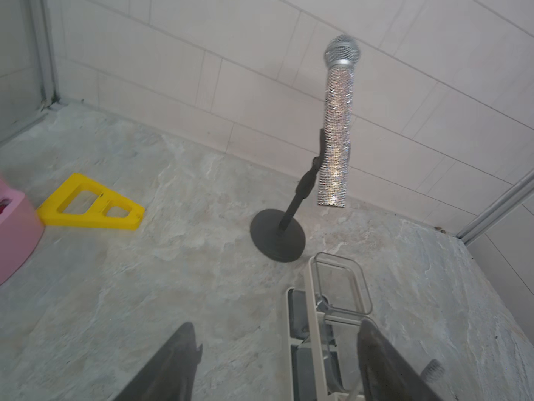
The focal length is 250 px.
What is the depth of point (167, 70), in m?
0.54
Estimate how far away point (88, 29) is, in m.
0.50
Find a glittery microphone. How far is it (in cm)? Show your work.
Location: (342, 53)
Edge pixels: (327, 205), (344, 35)
Apparent size = sqrt((344 - 327)^2 + (205 - 35)^2) = 171 px
Actual size ≈ 21.9 cm
Distance = focal length * actual size / apparent size = 250 * 21.9 / 171 = 32.0 cm
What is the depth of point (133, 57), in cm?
52.6
